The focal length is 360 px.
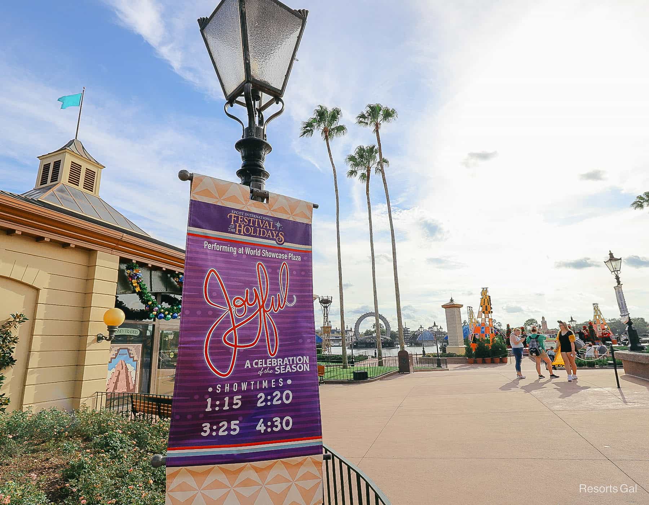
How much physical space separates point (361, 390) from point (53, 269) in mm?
10559

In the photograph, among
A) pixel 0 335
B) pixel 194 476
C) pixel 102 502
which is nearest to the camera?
pixel 194 476

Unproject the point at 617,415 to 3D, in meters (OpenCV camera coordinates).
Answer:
(5.76, 3.20, 7.03)

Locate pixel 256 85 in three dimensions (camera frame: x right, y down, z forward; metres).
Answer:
(-0.58, -1.44, 3.08)

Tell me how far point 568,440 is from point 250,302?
619 cm

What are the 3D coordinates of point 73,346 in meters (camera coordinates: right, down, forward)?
(-6.18, 2.32, 8.80)

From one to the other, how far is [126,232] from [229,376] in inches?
386

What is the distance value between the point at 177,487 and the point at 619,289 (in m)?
22.3

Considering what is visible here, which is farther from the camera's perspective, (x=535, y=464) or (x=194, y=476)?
(x=535, y=464)

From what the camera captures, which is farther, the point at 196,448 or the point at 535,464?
the point at 535,464

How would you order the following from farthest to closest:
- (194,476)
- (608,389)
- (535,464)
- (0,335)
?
(608,389) → (0,335) → (535,464) → (194,476)

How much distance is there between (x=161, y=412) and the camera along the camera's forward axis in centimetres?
815

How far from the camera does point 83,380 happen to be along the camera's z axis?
28.6ft

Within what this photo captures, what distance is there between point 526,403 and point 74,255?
38.5 feet

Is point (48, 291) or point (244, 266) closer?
point (244, 266)

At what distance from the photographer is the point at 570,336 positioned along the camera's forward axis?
11070 millimetres

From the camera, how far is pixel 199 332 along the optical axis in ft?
7.65

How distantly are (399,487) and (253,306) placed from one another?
3.71 metres

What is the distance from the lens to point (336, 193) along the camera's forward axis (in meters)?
32.2

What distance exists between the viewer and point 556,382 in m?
11.5

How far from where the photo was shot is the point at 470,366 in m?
21.8

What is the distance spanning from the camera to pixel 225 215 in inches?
103

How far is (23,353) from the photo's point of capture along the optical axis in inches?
311
